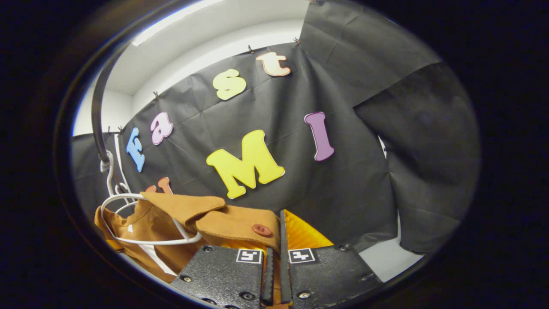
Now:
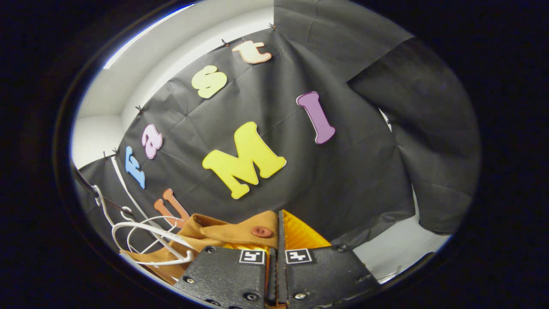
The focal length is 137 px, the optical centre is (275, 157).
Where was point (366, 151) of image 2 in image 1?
[359, 172]
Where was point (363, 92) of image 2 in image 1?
[367, 118]
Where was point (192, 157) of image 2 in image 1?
[198, 152]
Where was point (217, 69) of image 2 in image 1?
[238, 74]
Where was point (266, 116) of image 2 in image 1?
[275, 127]
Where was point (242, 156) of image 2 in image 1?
[246, 160]
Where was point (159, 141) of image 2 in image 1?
[169, 130]
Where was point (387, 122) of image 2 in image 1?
[384, 149]
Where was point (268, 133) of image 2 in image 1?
[274, 143]
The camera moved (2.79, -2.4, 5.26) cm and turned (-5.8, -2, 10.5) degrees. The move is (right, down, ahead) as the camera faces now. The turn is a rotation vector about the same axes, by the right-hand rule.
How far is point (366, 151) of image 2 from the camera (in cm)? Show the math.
In image 1: (359, 172)
Lens distortion: too large to triangulate
Depth by eye ~ 64.7 cm
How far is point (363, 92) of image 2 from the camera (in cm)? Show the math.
In image 1: (367, 118)
Lens distortion: too large to triangulate
Depth by eye ~ 53.9 cm
